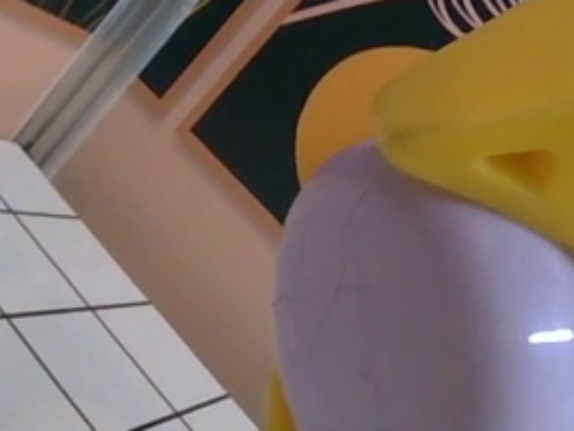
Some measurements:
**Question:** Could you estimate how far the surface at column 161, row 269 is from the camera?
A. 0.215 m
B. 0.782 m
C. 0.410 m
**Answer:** B.

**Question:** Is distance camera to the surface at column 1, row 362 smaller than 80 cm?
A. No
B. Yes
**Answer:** B.

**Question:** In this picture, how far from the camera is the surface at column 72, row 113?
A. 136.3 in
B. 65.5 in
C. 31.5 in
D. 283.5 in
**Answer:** C.

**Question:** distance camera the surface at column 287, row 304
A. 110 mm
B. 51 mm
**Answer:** A.

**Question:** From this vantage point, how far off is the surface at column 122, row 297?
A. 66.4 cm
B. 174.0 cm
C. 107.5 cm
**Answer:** A.

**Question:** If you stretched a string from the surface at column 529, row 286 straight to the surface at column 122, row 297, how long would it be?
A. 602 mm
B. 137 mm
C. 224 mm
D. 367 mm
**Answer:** A.

